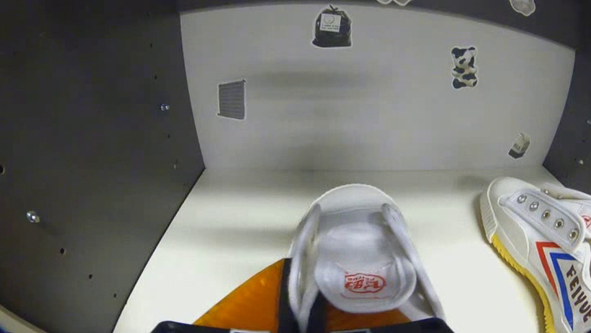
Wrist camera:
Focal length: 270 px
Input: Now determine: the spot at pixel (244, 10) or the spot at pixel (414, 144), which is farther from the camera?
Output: the spot at pixel (414, 144)
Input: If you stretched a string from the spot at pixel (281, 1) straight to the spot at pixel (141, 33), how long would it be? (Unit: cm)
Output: 12.3 centimetres
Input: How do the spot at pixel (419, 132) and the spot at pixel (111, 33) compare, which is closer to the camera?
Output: the spot at pixel (111, 33)
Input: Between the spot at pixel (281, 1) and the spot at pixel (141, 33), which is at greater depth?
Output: the spot at pixel (281, 1)
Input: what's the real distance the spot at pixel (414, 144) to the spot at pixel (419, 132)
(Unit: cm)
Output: 1.8 centimetres
